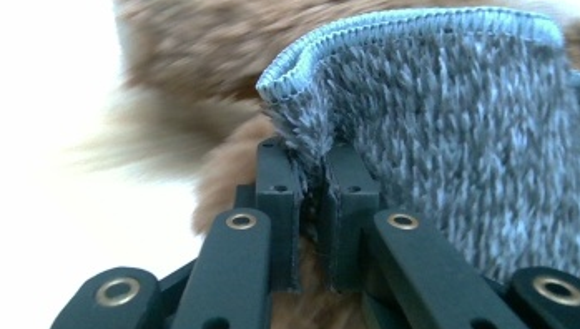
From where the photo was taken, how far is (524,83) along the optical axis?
0.331 ft

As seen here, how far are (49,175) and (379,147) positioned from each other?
15.4 centimetres

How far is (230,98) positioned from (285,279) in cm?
10.3

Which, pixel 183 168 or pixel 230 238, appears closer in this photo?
pixel 230 238

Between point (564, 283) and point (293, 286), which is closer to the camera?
point (564, 283)

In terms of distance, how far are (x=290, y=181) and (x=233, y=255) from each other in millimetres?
28

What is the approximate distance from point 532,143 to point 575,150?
1.3 centimetres

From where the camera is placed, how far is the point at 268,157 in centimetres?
10.0

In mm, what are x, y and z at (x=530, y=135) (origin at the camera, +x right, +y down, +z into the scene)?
(65, -8, 100)

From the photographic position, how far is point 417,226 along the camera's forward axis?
7.5cm

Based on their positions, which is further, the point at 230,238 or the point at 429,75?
the point at 429,75

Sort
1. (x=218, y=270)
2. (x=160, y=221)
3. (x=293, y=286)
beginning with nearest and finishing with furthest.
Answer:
(x=218, y=270) < (x=293, y=286) < (x=160, y=221)

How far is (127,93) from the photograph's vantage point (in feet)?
0.667

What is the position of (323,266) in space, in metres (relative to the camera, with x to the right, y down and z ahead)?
(0.009, 0.027, 0.095)

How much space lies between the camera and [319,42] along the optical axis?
10.3 centimetres

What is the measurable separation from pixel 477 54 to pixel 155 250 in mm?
148

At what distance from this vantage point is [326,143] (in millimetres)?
102

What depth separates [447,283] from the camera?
0.194ft

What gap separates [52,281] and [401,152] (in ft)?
0.480

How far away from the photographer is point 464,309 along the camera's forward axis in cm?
5.4

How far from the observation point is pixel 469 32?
3.96 inches

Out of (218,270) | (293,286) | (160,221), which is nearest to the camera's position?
(218,270)

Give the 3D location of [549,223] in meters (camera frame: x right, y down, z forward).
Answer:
(0.069, 0.016, 0.097)
